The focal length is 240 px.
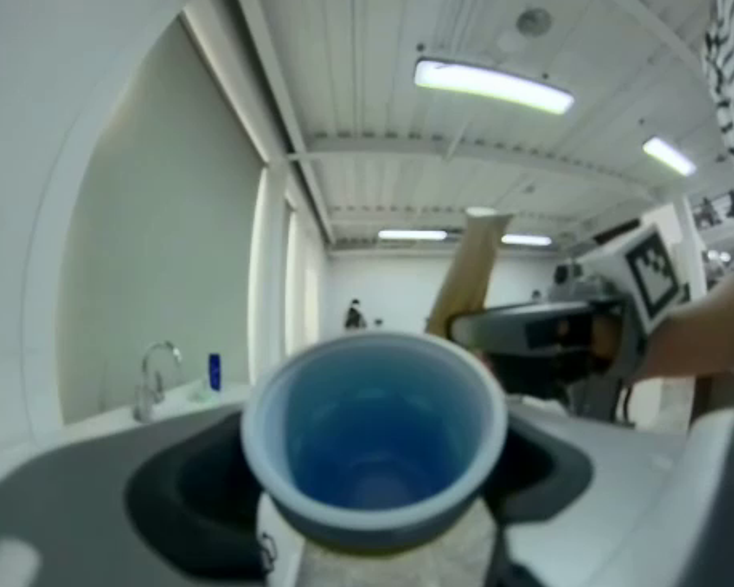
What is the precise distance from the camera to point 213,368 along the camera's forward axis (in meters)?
0.94

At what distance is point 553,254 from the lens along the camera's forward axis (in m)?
4.50

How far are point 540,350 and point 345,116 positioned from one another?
229.1 centimetres

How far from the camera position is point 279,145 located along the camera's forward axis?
5.841ft

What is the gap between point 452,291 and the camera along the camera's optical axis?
0.18 meters

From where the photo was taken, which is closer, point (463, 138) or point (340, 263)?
point (463, 138)

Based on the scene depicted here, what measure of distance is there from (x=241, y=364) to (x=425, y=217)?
327.1 centimetres

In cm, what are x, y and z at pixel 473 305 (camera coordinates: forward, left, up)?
(18.4, -8.5, -1.0)

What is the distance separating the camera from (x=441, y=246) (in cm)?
453.4

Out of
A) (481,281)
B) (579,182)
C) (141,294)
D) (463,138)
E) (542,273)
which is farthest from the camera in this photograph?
(542,273)

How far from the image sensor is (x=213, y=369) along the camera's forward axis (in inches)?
36.97

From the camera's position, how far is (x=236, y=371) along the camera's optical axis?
1.55 meters

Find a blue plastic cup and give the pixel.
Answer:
(374,438)

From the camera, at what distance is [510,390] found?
19.0 cm

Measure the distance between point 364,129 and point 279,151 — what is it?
79.6 cm

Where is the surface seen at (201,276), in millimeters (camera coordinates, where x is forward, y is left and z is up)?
(1183, 918, 88)

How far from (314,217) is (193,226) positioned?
99.25 inches

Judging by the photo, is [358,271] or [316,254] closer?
[316,254]
